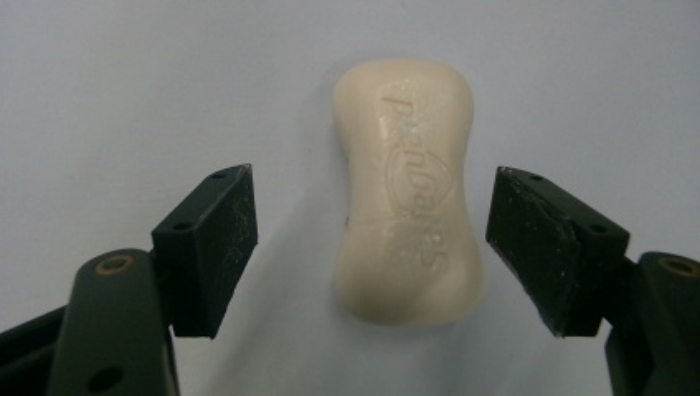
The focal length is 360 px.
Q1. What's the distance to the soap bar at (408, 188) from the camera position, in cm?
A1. I'd say 11 centimetres.

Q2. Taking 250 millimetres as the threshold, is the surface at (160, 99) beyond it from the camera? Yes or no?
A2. No

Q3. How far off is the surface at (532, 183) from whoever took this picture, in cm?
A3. 9 centimetres.

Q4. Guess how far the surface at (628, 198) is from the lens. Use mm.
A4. 151 millimetres from the camera.

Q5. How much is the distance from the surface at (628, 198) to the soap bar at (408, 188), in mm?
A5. 106 millimetres or so.

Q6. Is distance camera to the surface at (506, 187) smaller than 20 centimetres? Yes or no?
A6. Yes

